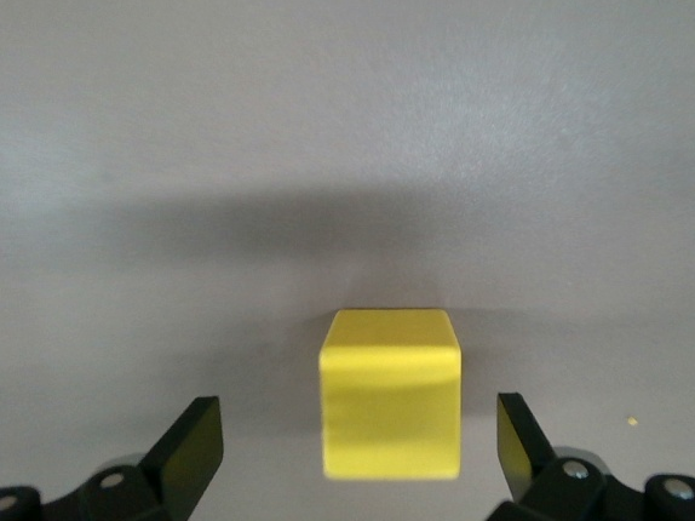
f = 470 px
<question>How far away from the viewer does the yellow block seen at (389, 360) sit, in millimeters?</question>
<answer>about 158 millimeters</answer>
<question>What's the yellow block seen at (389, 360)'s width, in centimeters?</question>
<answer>about 4.7 centimeters</answer>
